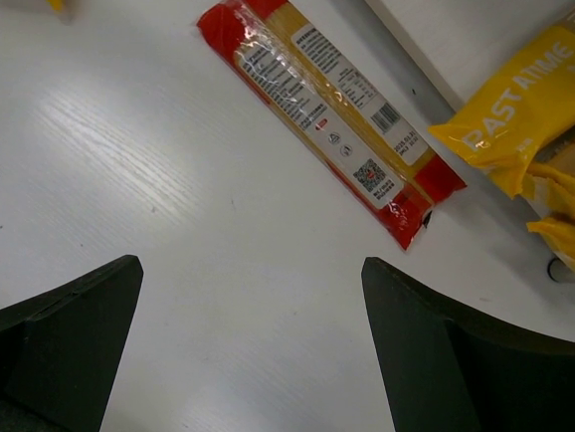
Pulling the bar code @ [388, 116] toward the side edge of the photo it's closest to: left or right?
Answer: right
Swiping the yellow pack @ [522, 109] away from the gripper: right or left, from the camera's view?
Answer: right
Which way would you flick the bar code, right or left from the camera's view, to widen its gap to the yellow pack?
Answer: left
